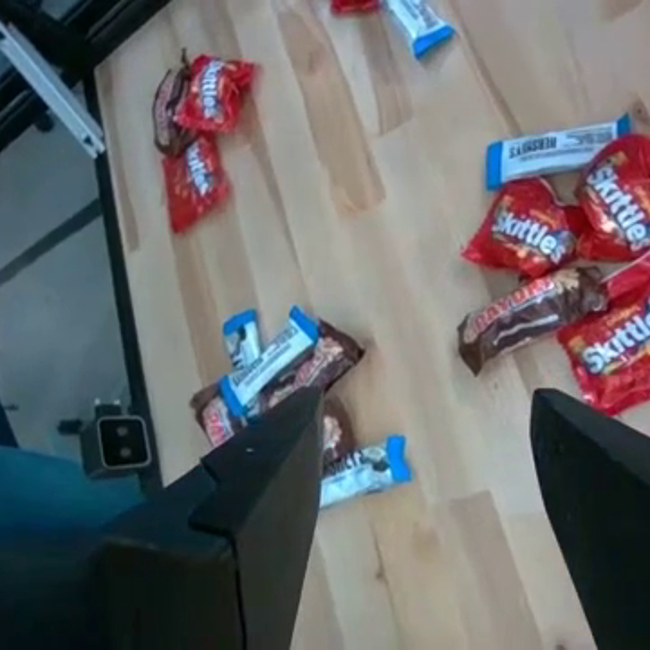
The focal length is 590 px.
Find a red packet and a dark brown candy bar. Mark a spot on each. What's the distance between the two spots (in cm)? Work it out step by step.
Red packet: pixel (640, 215), depth ≈ 32.1 cm
Dark brown candy bar: pixel (557, 298), depth ≈ 34.3 cm
Offset across the image ≈ 6.0 cm
Depth offset = 34.3 - 32.1 = 2.2 cm
Distance = √(offset across the image² + depth offset²) = √(6.0² + 2.2²) = 6.4 cm
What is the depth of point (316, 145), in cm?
47.3
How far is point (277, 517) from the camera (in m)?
0.07
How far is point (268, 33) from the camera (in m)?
0.52
